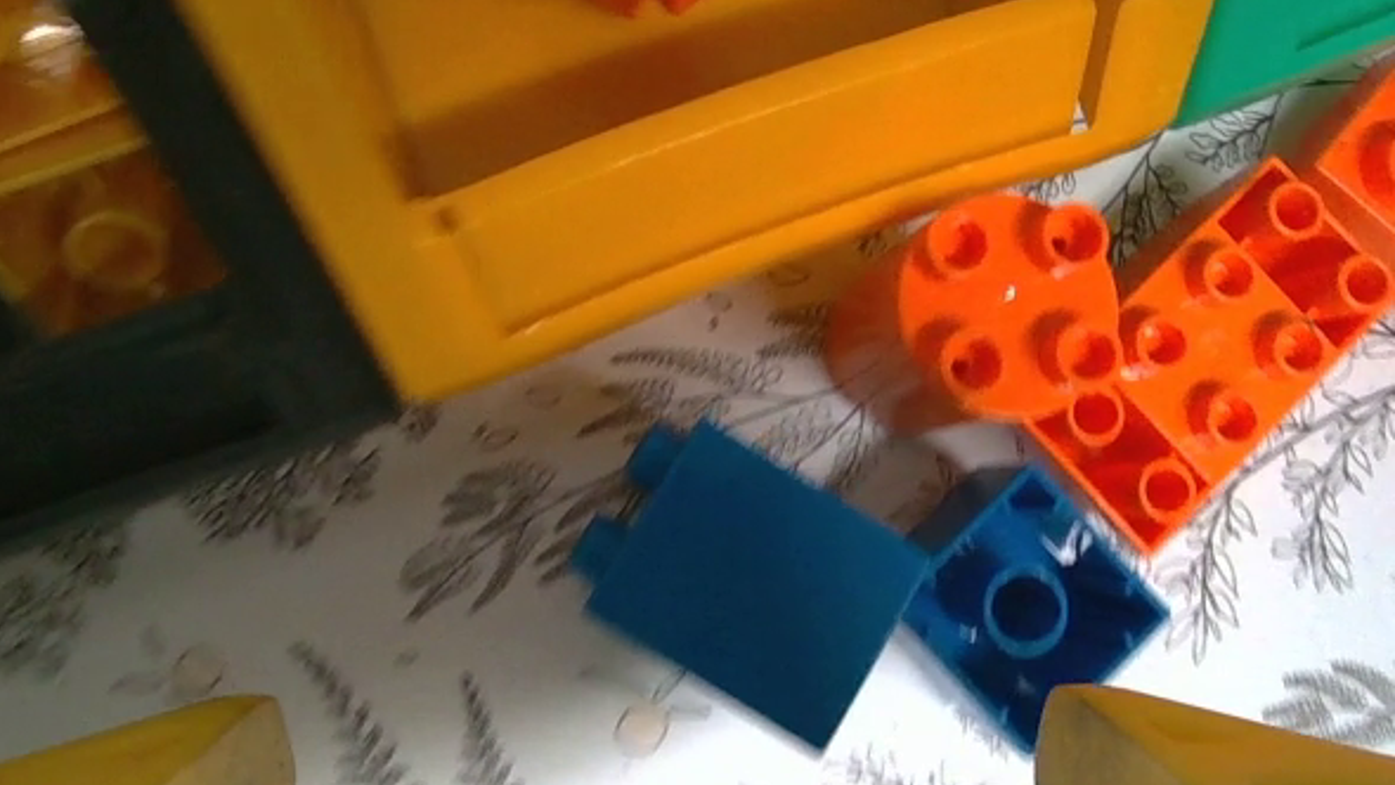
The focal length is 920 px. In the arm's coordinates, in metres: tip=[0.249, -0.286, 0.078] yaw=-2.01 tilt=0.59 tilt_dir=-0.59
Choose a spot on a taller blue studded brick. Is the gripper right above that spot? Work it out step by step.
Taller blue studded brick: at (745, 573)
Where the gripper would land: (626, 649)
Offset right in the image ≈ 0.014 m
Offset up in the image ≈ 0.014 m
Image right, in the arm's axes = (cos(yaw), sin(yaw)) = (cos(-2.01), sin(-2.01)) = (-0.425, -0.905)
Image up, in the arm's axes = (-sin(yaw), cos(yaw)) = (0.905, -0.425)
Move = offset right · image right + offset up · image up = 0.014 · (-0.425, -0.905) + 0.014 · (0.905, -0.425) = (0.007, -0.019) m
Target = tip + move = (0.249, -0.286) + (0.007, -0.019) = (0.256, -0.305) m
Distance to move = √(0.007² + (-0.019)²) = 0.02025 m
Lined up (within 0.02 m)? 0.02025 ≥ 0.02, so no
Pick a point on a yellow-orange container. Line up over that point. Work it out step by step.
Yellow-orange container: at (965, 34)
Where the gripper would land: (626, 649)
Offset right in the image ≈ 0.042 m
Offset up in the image ≈ 0.084 m
Image right, in the arm's axes = (cos(yaw), sin(yaw)) = (cos(-2.01), sin(-2.01)) = (-0.425, -0.905)
Image up, in the arm's axes = (-sin(yaw), cos(yaw)) = (0.905, -0.425)
Move = offset right · image right + offset up · image up = 0.042 · (-0.425, -0.905) + 0.084 · (0.905, -0.425) = (0.058, -0.074) m
Target = tip + move = (0.249, -0.286) + (0.058, -0.074) = (0.307, -0.360) m
Distance to move = √(0.058² + (-0.074)²) = 0.094 m
Already lined up (within 0.02 m)? 0.094 ≥ 0.02, so no
